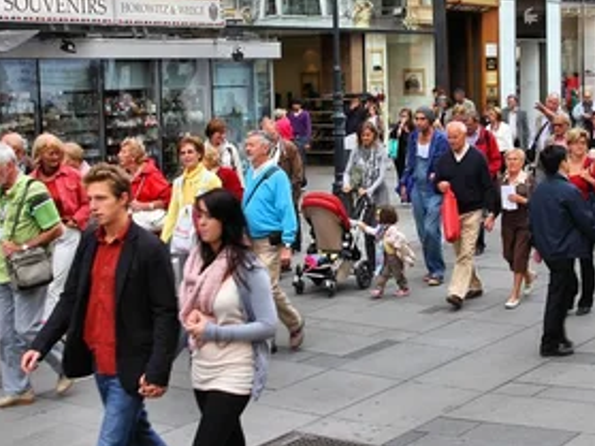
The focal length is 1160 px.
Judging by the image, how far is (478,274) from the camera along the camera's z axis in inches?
505

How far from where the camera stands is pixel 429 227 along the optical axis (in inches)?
475

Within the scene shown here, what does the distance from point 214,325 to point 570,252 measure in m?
4.53

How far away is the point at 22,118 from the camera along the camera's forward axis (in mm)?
13453

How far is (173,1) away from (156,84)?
3.57ft

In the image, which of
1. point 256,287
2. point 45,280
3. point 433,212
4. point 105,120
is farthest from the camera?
point 105,120

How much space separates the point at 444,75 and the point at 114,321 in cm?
2402

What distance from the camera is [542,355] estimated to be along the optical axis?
9061mm

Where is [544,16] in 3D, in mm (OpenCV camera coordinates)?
(7172, -6010, 32990)

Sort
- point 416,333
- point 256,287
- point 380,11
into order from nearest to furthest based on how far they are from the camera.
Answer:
point 256,287
point 416,333
point 380,11

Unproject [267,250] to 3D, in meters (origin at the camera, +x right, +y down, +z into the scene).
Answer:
(-0.24, 0.23, 9.52)

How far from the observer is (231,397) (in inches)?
206

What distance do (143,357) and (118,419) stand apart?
340 mm

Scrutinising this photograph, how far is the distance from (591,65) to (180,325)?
3277 cm

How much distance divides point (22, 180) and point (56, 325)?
2778 millimetres

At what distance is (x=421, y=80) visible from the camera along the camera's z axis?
93.4 feet

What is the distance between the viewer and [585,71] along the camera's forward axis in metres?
36.0

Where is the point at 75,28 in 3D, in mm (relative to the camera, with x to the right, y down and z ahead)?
(-2472, -2176, 13159)

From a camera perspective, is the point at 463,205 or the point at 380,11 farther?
the point at 380,11

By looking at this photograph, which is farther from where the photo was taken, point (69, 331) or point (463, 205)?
point (463, 205)

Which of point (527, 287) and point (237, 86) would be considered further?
point (237, 86)

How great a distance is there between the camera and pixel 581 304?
1065cm

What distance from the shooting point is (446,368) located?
8871mm
